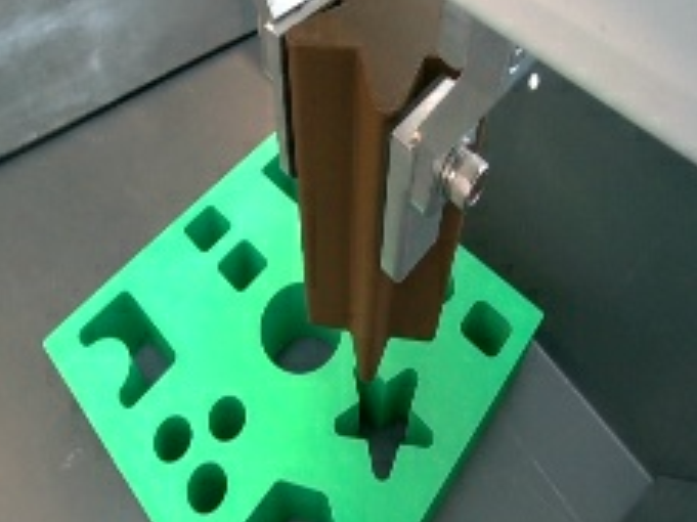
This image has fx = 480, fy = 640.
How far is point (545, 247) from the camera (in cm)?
33.2
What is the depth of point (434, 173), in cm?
10.7
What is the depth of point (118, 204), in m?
0.43
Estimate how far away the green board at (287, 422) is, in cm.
28.5
